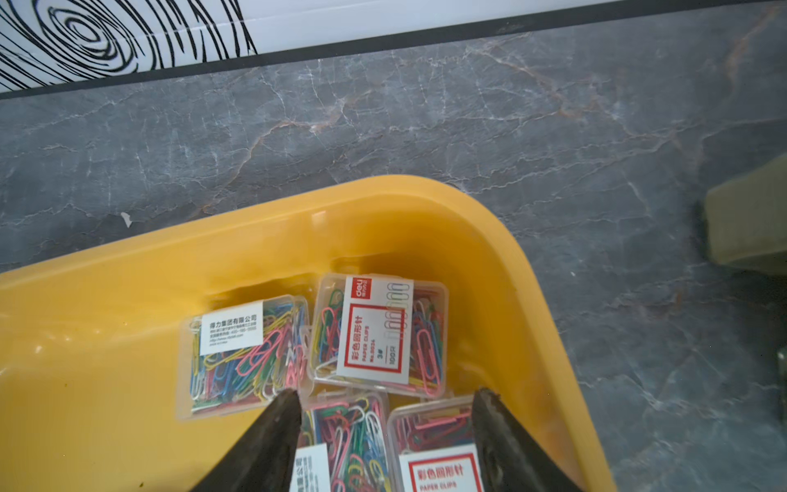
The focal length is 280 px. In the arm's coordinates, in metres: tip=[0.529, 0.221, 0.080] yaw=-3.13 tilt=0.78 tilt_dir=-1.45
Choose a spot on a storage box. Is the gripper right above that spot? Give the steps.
Storage box: pixel (255, 222)
Going straight down, the gripper lands at: (395, 384)
Gap right in the picture ≈ -0.053 m
Gap up in the picture ≈ 0.061 m
Picture right, in the arm's axes = (cos(yaw), sin(yaw)) = (cos(-3.13), sin(-3.13)) = (-1.000, -0.012)
Picture up, in the arm's axes = (-sin(yaw), cos(yaw)) = (0.012, -1.000)
Move = gap right × picture right + gap up × picture up = -0.053 × (-1.000, -0.012) + 0.061 × (0.012, -1.000) = (0.054, -0.060) m
New position = tip + move = (0.529, 0.221) + (0.054, -0.060) = (0.583, 0.161) m
Distance to move = √(0.054² + (-0.060)²) = 0.081 m
Lined up (within 0.02 m)? 0.081 ≥ 0.02, so no
